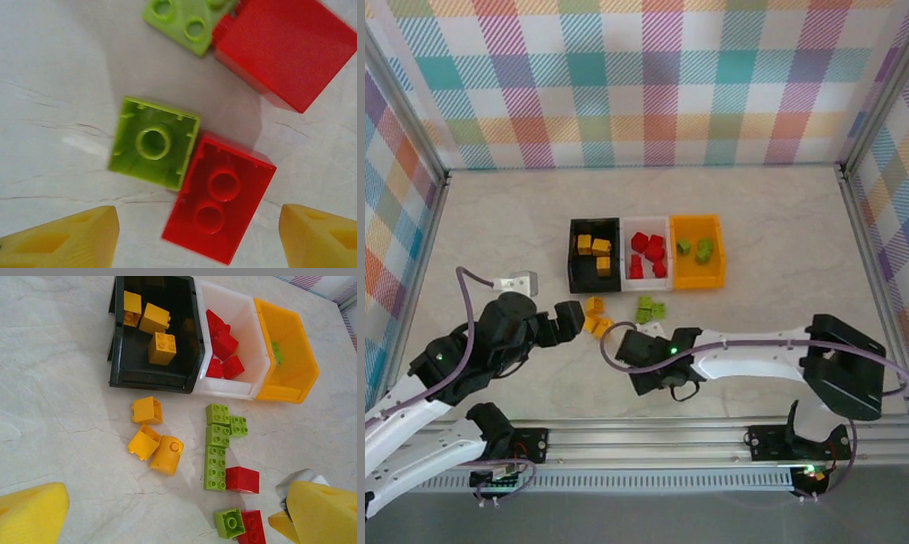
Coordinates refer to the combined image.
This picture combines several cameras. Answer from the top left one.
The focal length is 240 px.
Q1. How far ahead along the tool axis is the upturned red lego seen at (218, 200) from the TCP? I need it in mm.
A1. 9

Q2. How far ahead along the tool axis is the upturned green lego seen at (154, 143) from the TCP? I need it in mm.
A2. 30

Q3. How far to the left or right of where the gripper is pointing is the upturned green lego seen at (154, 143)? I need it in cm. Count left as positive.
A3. 2.0

